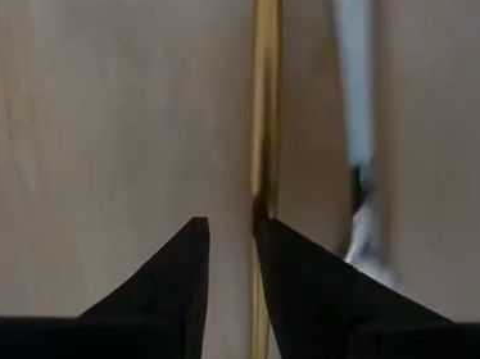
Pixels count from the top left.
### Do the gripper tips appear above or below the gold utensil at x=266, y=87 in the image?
below

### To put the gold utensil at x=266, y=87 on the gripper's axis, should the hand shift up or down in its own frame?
up

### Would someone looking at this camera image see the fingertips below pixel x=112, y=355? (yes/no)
no

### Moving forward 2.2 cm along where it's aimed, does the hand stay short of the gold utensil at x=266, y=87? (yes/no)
no

